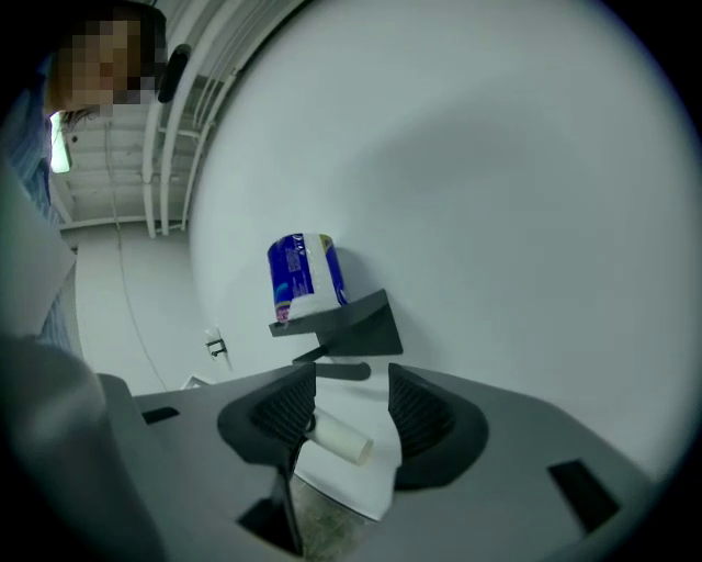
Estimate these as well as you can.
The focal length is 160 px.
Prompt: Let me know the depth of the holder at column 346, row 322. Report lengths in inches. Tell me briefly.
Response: Somewhere near 6.0 inches.

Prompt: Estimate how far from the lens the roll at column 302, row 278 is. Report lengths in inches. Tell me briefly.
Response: Looks like 7.3 inches.

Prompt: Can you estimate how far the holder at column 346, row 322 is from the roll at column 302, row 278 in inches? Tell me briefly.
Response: Roughly 2.9 inches in a straight line.

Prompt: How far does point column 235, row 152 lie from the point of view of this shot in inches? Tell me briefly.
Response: Roughly 19.7 inches.

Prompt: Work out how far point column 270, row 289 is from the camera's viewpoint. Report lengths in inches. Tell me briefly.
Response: I'd say 15.9 inches.

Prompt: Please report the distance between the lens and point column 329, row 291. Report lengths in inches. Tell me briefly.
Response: 7.6 inches from the camera.

